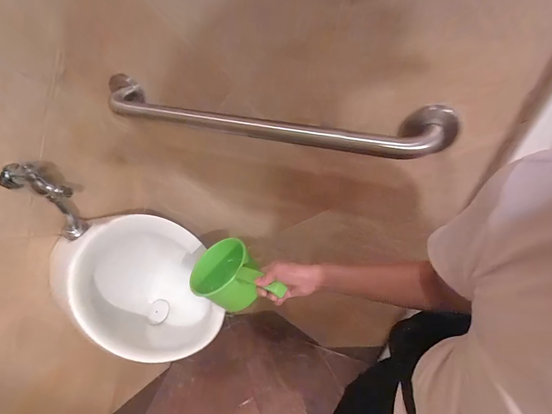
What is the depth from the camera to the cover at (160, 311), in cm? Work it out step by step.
Edge pixels: (158, 299), (158, 324)
Physical span across the view ≈ 7.9 cm
Span in pixels = 324 - 299 = 25 px
Focal length ≈ 280 px
Depth = focal length · physical span / span in pixels = 280 · 7.9 / 25 = 88.5 cm
